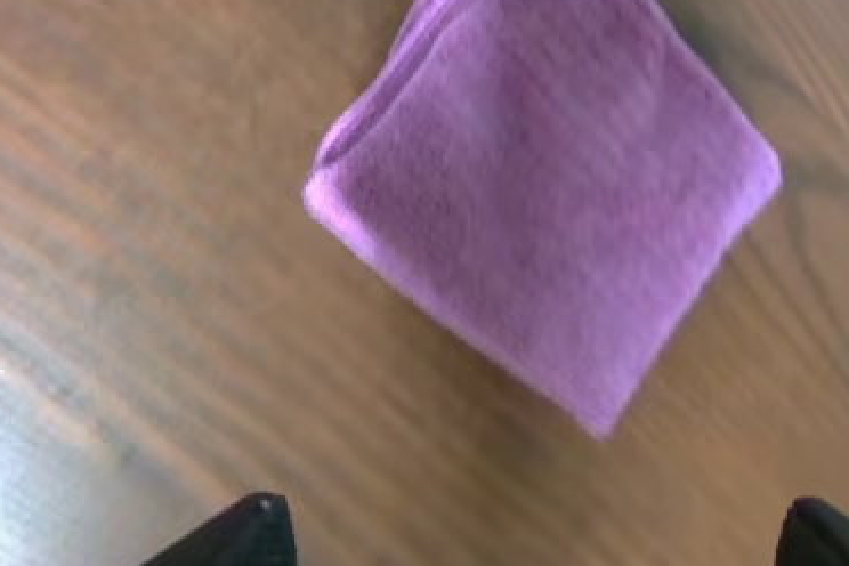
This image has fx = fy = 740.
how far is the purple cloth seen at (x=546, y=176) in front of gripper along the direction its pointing 162 mm
